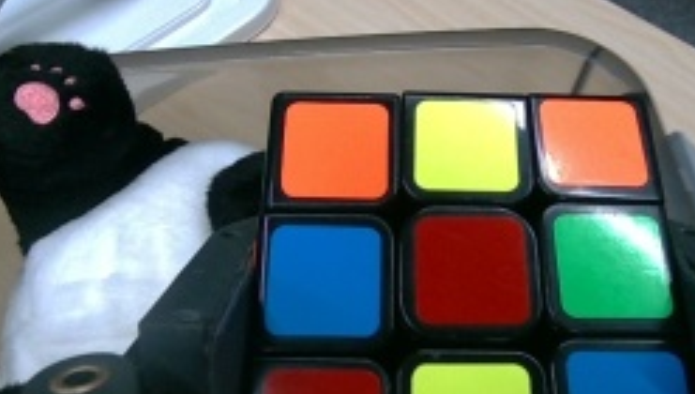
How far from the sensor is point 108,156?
0.191m

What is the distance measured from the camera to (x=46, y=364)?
18.5 cm

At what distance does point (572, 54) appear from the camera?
0.209m

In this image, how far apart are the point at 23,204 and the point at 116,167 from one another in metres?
0.028

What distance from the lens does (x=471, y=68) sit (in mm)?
220

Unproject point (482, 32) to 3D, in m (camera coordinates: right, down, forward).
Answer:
(0.048, -0.058, 0.216)

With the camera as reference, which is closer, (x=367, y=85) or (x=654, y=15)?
(x=367, y=85)

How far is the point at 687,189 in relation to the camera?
0.645 ft

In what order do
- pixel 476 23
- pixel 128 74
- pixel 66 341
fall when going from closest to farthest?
pixel 66 341 → pixel 128 74 → pixel 476 23

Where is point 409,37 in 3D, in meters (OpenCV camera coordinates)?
(0.022, -0.056, 0.216)

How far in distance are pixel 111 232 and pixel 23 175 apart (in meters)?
0.028

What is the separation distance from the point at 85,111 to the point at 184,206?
0.128 feet

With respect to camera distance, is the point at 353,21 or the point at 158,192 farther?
the point at 353,21

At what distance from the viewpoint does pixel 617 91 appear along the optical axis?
0.202 metres

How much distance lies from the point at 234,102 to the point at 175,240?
0.212 ft

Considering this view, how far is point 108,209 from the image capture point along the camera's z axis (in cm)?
19.4

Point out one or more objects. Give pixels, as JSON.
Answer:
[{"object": "colour puzzle cube", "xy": [471, 299]}]

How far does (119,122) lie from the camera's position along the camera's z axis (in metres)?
0.192
